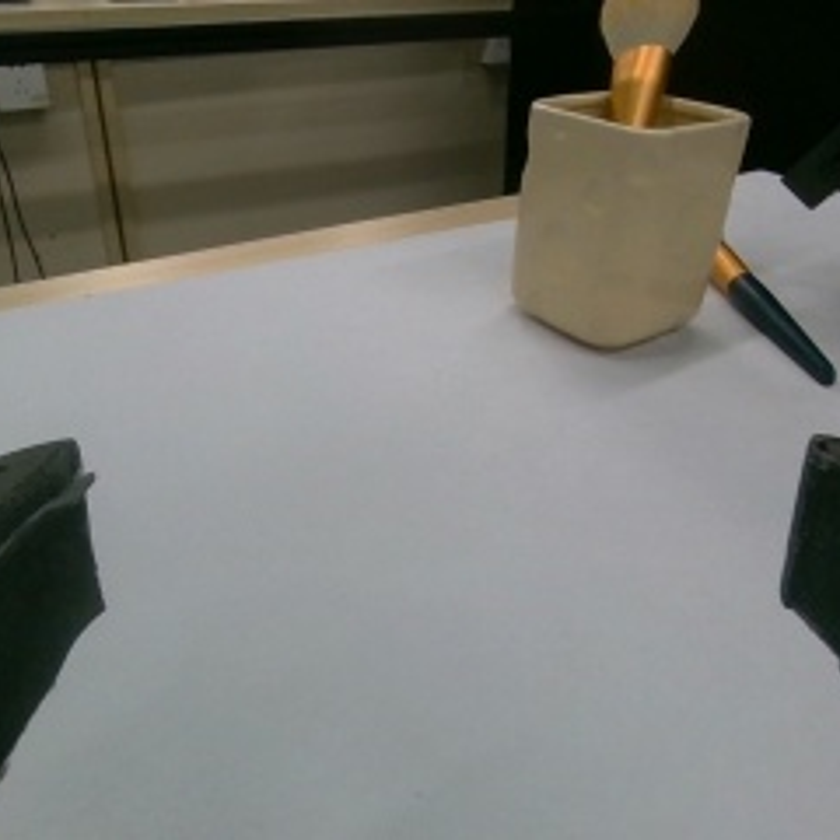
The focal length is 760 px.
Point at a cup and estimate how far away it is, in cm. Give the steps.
Pixel: (624, 187)
Edges: (608, 348), (638, 130)
Span in the image = √((638 − 608)² + (348 − 130)²) = 220 px
Physical span ≈ 10.3 cm
Depth = focal length × physical span ÷ span in the image = 760 × 10.3 ÷ 220 = 35.6 cm
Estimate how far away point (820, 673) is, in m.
0.223
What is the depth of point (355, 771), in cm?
19.5
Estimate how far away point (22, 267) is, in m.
1.444
